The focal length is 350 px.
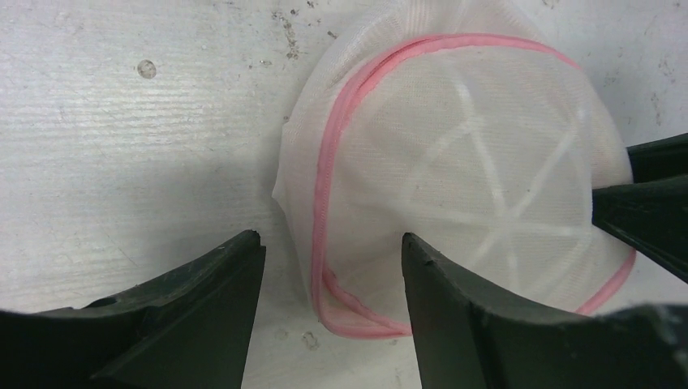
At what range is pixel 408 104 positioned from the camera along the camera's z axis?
139 mm

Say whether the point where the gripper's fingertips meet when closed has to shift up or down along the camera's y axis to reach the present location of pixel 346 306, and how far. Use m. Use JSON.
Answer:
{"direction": "down", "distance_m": 0.033}

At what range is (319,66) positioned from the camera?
0.147 meters

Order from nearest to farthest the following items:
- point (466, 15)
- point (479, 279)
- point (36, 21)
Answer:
point (479, 279), point (36, 21), point (466, 15)

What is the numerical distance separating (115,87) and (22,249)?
0.069 metres

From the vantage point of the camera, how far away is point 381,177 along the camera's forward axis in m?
0.140

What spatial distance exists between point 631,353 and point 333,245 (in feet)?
0.386

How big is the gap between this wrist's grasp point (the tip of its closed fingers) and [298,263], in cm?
3.2

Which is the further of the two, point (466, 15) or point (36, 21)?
point (466, 15)

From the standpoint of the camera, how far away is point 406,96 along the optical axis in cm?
13.9

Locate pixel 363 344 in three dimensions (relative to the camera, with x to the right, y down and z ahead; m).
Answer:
(0.012, 0.081, 0.194)

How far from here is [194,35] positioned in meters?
0.143

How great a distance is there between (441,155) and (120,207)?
131 mm

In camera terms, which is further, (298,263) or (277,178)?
(298,263)

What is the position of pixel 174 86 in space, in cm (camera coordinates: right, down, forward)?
(-6.8, -4.6, 14.2)

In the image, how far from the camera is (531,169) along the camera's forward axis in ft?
0.497

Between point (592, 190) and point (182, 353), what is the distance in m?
0.176

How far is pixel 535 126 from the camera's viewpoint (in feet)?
0.490

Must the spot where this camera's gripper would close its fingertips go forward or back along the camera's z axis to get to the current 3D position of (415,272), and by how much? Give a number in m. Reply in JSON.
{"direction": "back", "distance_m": 0.031}

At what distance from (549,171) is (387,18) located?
3.77 inches

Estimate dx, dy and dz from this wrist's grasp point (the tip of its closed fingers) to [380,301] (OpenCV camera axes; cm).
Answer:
(2.3, 3.1, 1.4)

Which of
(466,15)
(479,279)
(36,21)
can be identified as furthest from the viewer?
(466,15)

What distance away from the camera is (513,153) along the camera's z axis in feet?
0.488

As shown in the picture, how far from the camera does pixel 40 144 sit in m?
0.126

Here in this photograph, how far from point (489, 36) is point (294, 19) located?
0.085 meters

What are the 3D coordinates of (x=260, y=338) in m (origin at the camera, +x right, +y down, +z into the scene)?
(-0.040, 0.067, 0.169)

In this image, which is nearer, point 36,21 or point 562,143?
point 36,21
